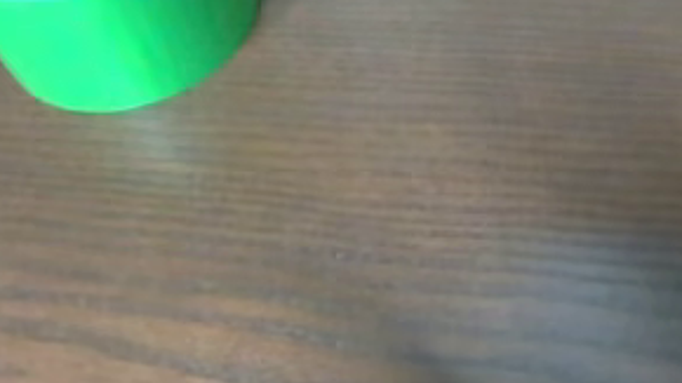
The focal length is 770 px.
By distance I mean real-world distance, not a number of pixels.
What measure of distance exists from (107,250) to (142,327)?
0.095 ft

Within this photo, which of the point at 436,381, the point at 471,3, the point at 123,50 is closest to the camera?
the point at 436,381

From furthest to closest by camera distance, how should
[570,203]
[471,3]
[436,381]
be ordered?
[471,3]
[570,203]
[436,381]

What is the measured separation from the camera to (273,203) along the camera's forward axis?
0.766ft

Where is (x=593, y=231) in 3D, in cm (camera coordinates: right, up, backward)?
(7.2, -1.1, -20.9)

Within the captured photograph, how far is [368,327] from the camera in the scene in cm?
20.6

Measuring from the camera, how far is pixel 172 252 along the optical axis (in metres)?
0.23

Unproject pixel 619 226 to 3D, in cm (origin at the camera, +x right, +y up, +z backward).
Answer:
(8.0, -1.0, -20.8)

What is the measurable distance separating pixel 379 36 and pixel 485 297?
0.10 meters

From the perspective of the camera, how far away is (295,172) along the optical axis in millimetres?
238

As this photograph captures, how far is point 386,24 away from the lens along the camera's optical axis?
26.6 cm

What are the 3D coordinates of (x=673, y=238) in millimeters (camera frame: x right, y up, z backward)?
(94, -13, -203)

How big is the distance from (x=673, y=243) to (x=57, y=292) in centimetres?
17.4

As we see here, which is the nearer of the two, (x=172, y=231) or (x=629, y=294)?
(x=629, y=294)

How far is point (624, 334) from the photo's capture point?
0.626ft

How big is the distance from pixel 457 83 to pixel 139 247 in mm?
109

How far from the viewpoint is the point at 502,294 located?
0.20m

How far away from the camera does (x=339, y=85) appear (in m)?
0.25

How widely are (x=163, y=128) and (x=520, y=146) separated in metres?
0.11

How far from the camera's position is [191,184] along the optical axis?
242mm

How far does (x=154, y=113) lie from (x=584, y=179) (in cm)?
13.9

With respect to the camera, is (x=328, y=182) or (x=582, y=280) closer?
(x=582, y=280)

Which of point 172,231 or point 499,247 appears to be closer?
point 499,247
